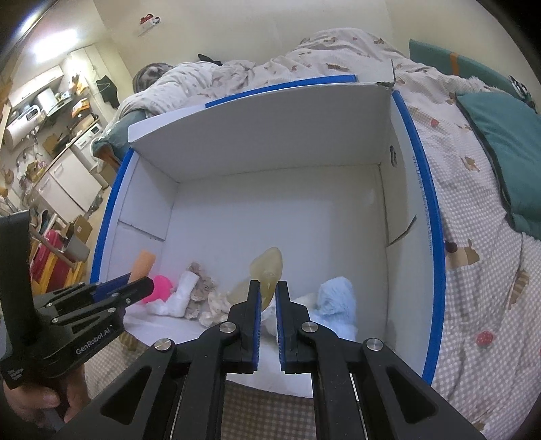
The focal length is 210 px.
Depth to the point at (207,284), please. I need it in centimeters.
Answer: ~24.9 centimeters
Depth to the point at (339,89), please. I need it in centimeters.
Answer: ~14.6 centimeters
Depth to the point at (373,179), please. I need it in centimeters.
Answer: ~23.0 centimeters
